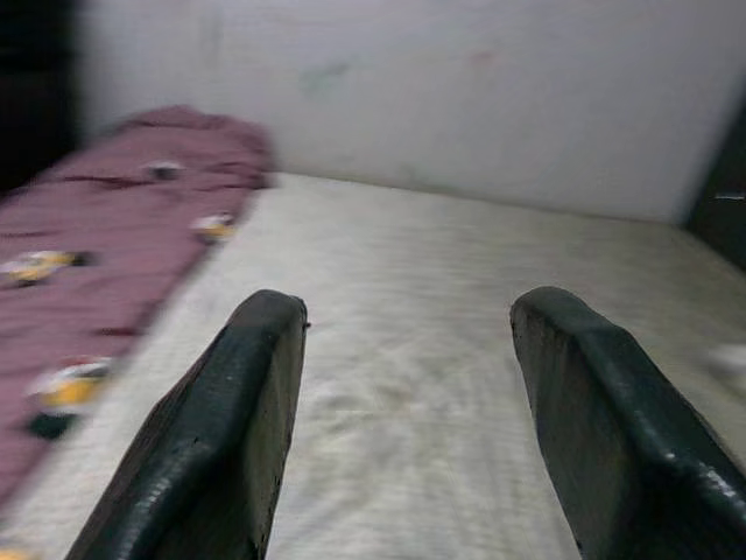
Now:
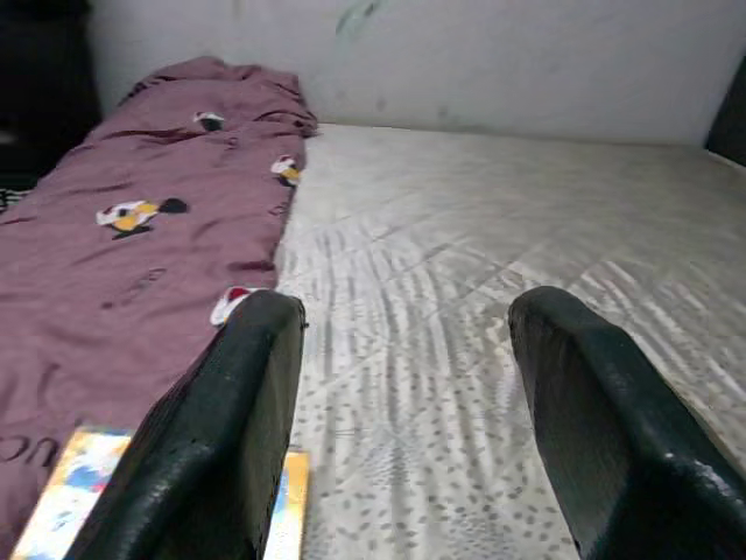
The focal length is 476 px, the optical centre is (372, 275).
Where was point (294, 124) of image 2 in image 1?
[248, 176]
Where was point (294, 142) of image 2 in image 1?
[237, 196]
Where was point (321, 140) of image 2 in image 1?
[275, 192]
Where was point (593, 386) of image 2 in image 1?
on the gripper
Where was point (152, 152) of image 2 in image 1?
[91, 198]
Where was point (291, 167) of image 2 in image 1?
[225, 222]
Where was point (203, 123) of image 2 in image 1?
[153, 171]
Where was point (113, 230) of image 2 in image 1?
[11, 280]
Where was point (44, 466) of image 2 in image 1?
out of view
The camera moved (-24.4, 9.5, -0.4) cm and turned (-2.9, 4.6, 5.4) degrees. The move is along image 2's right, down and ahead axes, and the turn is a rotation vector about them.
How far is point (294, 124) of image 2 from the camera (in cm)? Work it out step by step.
In image 1: (248, 176)
Lens distortion: small
Corrected for the turn = (248, 176) rotated by (2.9, -4.6, -5.4) degrees = (194, 162)
Parallax in x = 194 - 294 = -100 px
Pixels from centre = 194 - 372 = -178 px
Depth = (focal length × move right - pixels from centre × move ahead) / parallax = (476 × (-24.4) - (-178) × (-0.4)) / (-100) = (-11614.4 - 71.2) / (-100) = -11685.6 / (-100) = 116.9 cm
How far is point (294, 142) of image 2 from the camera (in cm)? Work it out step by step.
In image 1: (237, 196)
Lens distortion: small
Corrected for the turn = (237, 196) rotated by (2.9, -4.6, -5.4) degrees = (185, 184)
Parallax in x = 185 - 294 = -109 px
Pixels from centre = 185 - 372 = -187 px
Depth = (focal length × move right - pixels from centre × move ahead) / parallax = (476 × (-24.4) - (-187) × (-0.4)) / (-109) = (-11614.4 - 74.8) / (-109) = -11689.2 / (-109) = 107.2 cm
